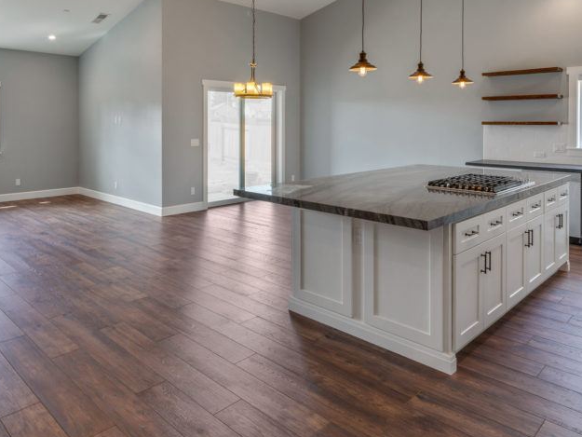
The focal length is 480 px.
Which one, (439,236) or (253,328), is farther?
(253,328)

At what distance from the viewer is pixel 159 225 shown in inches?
259

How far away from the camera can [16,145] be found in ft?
28.0

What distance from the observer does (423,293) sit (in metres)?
2.80

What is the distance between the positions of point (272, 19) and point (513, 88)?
428 centimetres

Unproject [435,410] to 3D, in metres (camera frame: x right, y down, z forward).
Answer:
(0.68, 0.92, 2.40)

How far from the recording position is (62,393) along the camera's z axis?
2.46 m

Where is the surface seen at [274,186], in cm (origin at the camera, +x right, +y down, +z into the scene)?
(-13, -23, 343)

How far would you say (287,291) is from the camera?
4.02 metres

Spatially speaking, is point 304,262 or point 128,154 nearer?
point 304,262

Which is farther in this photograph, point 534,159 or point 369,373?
point 534,159

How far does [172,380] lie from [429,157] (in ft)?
19.1

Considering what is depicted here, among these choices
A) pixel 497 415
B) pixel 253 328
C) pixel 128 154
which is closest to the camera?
pixel 497 415

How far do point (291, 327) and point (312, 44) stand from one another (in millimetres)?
6825

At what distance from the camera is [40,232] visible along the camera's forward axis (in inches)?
241

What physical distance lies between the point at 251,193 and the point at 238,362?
108cm

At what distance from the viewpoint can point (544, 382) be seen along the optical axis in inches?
106

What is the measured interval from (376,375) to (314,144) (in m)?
6.76

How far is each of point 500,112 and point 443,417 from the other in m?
5.33

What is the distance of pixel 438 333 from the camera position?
9.05 ft

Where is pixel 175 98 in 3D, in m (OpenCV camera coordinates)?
(-1.78, -1.85, 7.08)

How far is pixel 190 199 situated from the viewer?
301 inches

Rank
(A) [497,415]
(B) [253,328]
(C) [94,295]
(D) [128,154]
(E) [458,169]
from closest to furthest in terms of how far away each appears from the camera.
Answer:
(A) [497,415] < (B) [253,328] < (C) [94,295] < (E) [458,169] < (D) [128,154]
